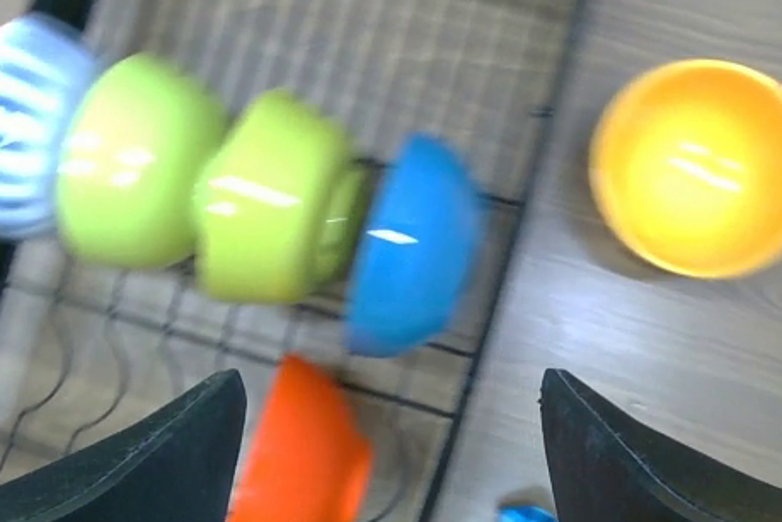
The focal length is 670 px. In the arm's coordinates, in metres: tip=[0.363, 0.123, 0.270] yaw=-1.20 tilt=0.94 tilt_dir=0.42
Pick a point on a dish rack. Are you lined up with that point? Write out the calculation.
Dish rack: pixel (409, 9)
Where the gripper would land if lowered vertically: (434, 360)
Offset right in the image ≈ -0.012 m
Offset up in the image ≈ 0.213 m
Image right, in the arm's axes = (cos(yaw), sin(yaw)) = (cos(-1.20), sin(-1.20)) = (0.362, -0.932)
Image up, in the arm's axes = (-sin(yaw), cos(yaw)) = (0.932, 0.362)
Move = offset right × image right + offset up × image up = -0.012 × (0.362, -0.932) + 0.213 × (0.932, 0.362) = (0.194, 0.088) m
Goal = tip + move = (0.363, 0.123) + (0.194, 0.088) = (0.557, 0.211) m
Length of the move = √(0.194² + 0.088²) = 0.213 m
Lined up (within 0.02 m)? 0.213 ≥ 0.02, so no
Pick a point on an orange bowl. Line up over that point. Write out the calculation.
Orange bowl: pixel (300, 492)
Where the gripper would land if lowered vertically: (434, 360)
Offset right in the image ≈ -0.056 m
Offset up in the image ≈ -0.056 m
Image right, in the arm's axes = (cos(yaw), sin(yaw)) = (cos(-1.20), sin(-1.20)) = (0.362, -0.932)
Image up, in the arm's axes = (-sin(yaw), cos(yaw)) = (0.932, 0.362)
Move = offset right × image right + offset up × image up = -0.056 × (0.362, -0.932) + (-0.056) × (0.932, 0.362) = (-0.072, 0.032) m
Goal = tip + move = (0.363, 0.123) + (-0.072, 0.032) = (0.291, 0.155) m
Length of the move = √((-0.072)² + 0.032²) = 0.079 m
Lined up to begin with (within 0.02 m)? 0.079 ≥ 0.02, so no
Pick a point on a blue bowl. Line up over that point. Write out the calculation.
Blue bowl: pixel (425, 222)
Where the gripper would land if lowered vertically: (434, 360)
Offset right in the image ≈ 0.001 m
Offset up in the image ≈ 0.062 m
Image right, in the arm's axes = (cos(yaw), sin(yaw)) = (cos(-1.20), sin(-1.20)) = (0.362, -0.932)
Image up, in the arm's axes = (-sin(yaw), cos(yaw)) = (0.932, 0.362)
Move = offset right × image right + offset up × image up = 0.001 × (0.362, -0.932) + 0.062 × (0.932, 0.362) = (0.058, 0.022) m
Goal = tip + move = (0.363, 0.123) + (0.058, 0.022) = (0.421, 0.145) m
Length of the move = √(0.058² + 0.022²) = 0.062 m
Lined up to begin with (within 0.02 m)? 0.062 ≥ 0.02, so no
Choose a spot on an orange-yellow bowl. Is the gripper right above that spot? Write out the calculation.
Orange-yellow bowl: pixel (706, 149)
Where the gripper would land if lowered vertically: (434, 360)
Offset right in the image ≈ 0.156 m
Offset up in the image ≈ 0.117 m
Image right, in the arm's axes = (cos(yaw), sin(yaw)) = (cos(-1.20), sin(-1.20)) = (0.362, -0.932)
Image up, in the arm's axes = (-sin(yaw), cos(yaw)) = (0.932, 0.362)
Move = offset right × image right + offset up × image up = 0.156 × (0.362, -0.932) + 0.117 × (0.932, 0.362) = (0.166, -0.103) m
Goal = tip + move = (0.363, 0.123) + (0.166, -0.103) = (0.529, 0.020) m
Length of the move = √(0.166² + (-0.103)²) = 0.195 m
Lined up (within 0.02 m)? 0.195 ≥ 0.02, so no
